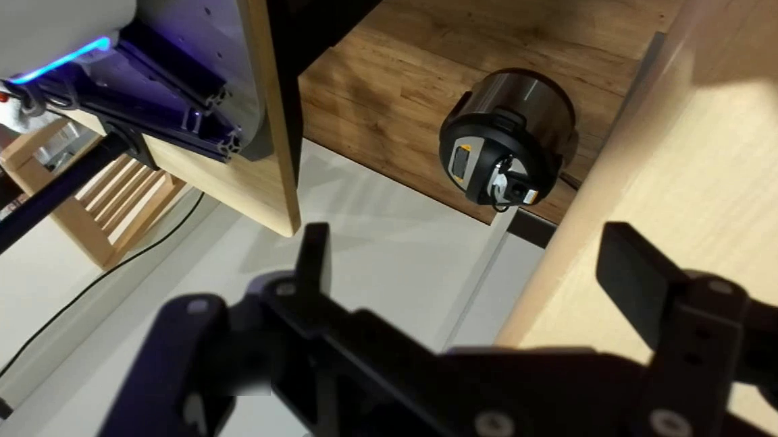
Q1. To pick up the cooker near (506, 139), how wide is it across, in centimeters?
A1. 30.3cm

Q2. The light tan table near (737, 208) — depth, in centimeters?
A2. 30.7cm

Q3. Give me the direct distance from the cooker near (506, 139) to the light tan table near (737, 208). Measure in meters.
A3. 0.828m

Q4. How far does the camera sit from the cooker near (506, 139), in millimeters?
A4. 1120mm

